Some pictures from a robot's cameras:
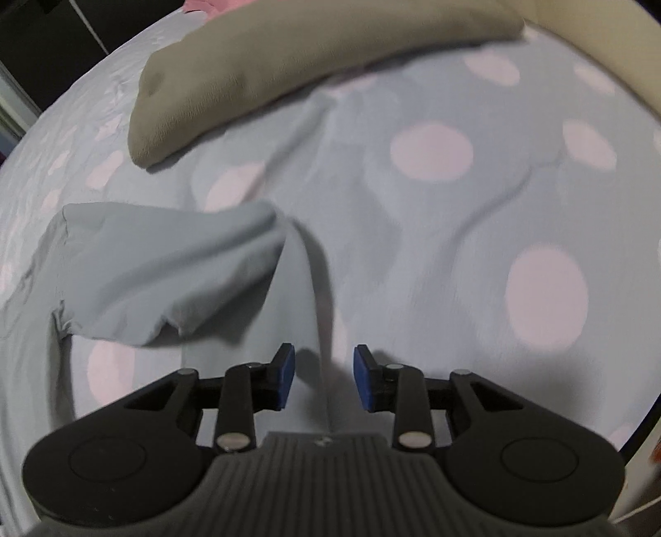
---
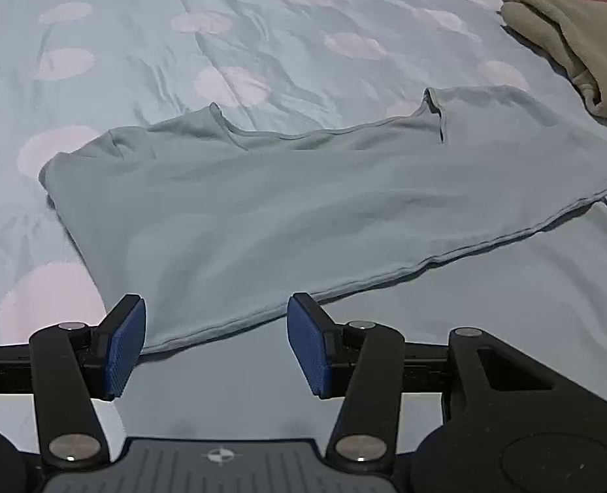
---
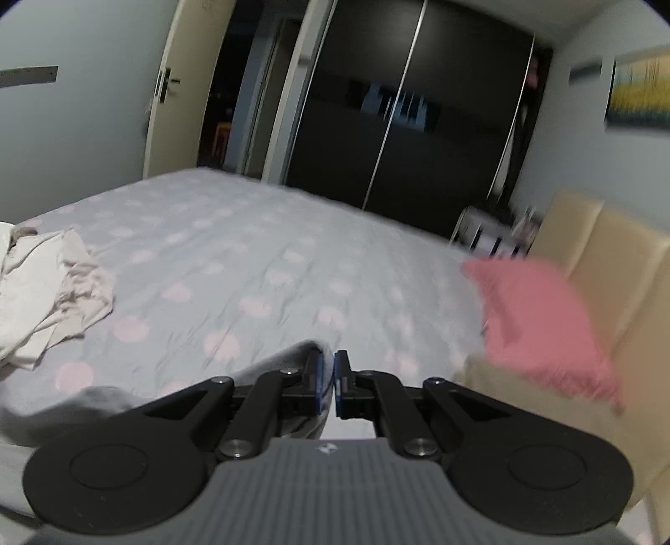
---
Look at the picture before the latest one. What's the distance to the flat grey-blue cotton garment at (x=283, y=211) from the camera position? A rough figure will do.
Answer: 13 inches
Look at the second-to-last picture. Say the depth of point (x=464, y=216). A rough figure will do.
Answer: 14 inches
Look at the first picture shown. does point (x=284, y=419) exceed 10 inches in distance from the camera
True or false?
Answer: false
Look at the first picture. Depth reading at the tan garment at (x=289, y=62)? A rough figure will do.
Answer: 10 inches
